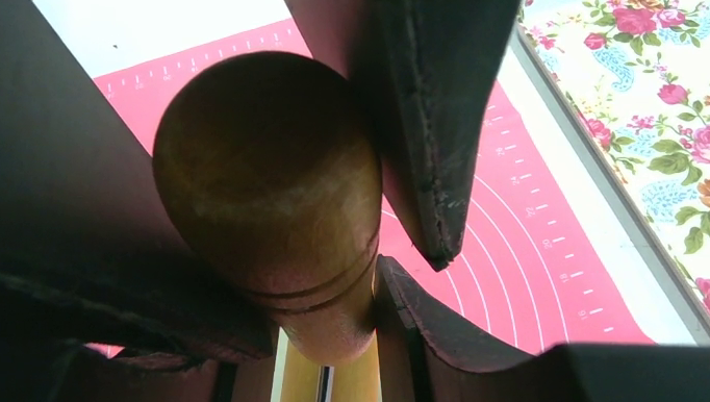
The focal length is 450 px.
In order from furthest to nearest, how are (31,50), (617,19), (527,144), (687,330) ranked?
(617,19)
(527,144)
(687,330)
(31,50)

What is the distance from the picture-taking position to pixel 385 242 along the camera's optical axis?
0.798 ft

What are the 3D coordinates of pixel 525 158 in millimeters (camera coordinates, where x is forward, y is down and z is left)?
(259, -24, -96)

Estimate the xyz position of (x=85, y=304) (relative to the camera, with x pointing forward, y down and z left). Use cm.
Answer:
(4.0, 0.9, 2.5)

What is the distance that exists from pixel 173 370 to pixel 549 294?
0.720 ft

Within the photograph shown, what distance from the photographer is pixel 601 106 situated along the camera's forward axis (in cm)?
26.7

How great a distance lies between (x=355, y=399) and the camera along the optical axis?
16.3 centimetres

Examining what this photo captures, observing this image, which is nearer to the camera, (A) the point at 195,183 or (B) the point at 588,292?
(A) the point at 195,183

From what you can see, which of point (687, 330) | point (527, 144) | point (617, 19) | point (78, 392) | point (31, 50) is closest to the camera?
point (78, 392)

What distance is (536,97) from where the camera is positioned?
275 millimetres

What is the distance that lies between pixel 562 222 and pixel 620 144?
0.195 feet

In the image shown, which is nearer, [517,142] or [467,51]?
[467,51]

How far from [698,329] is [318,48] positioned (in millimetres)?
241

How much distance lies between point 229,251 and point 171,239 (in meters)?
0.013

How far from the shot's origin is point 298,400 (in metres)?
0.161

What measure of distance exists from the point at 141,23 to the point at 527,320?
31.6 centimetres

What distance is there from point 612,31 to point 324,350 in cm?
28.4

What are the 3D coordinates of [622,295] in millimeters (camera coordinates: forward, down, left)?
(227, 47, -132)

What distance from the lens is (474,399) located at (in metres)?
0.049

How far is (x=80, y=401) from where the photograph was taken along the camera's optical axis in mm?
34

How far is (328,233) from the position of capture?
0.184 ft

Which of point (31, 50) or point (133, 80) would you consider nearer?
point (31, 50)

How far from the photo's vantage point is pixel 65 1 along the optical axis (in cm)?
33.2
